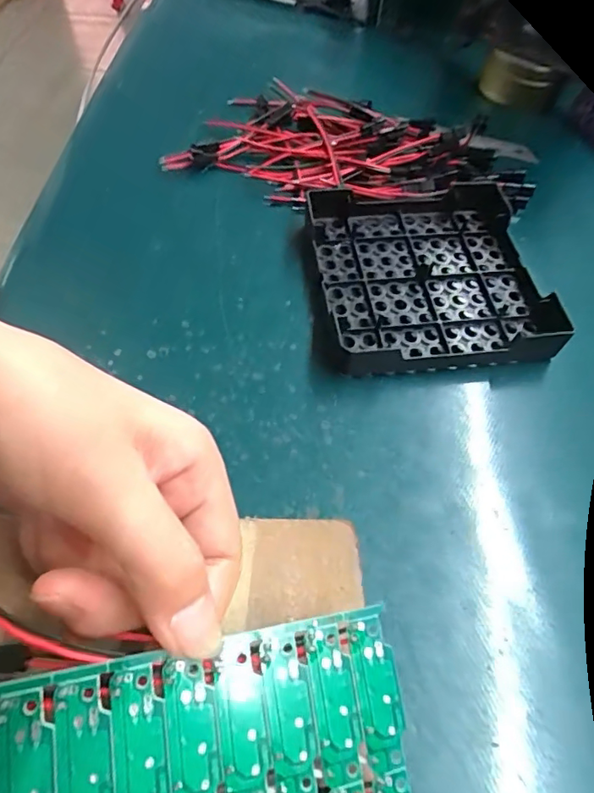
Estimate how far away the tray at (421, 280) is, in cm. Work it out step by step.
Opposite edges: (311, 300), (560, 300)
Physical span ≈ 13.3 cm
Span in pixels = 560 − 311 = 249 px
Focal length ≈ 520 px
Depth = focal length × physical span / span in pixels = 520 × 13.3 / 249 = 27.8 cm
